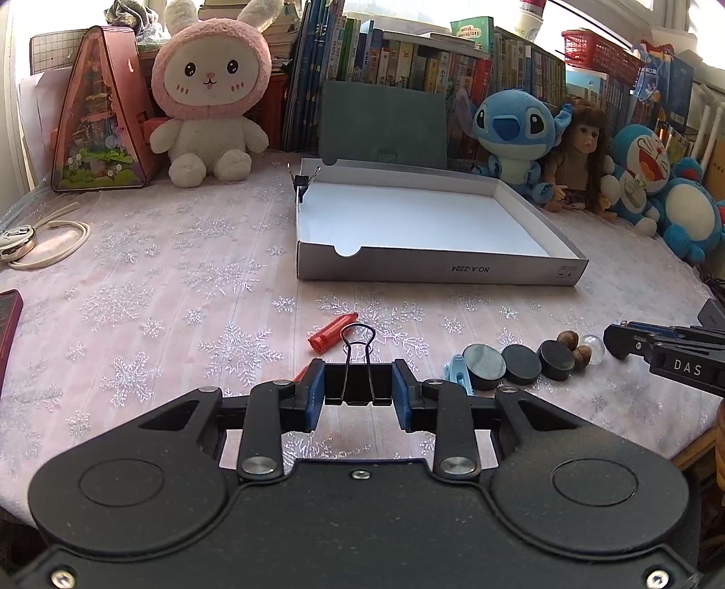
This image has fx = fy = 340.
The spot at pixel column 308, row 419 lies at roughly 95 mm from the camera.
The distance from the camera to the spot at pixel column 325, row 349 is 214 mm.
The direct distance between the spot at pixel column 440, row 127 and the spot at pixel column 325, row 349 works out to 469 mm.
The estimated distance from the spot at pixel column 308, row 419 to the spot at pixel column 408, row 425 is 31 mm.
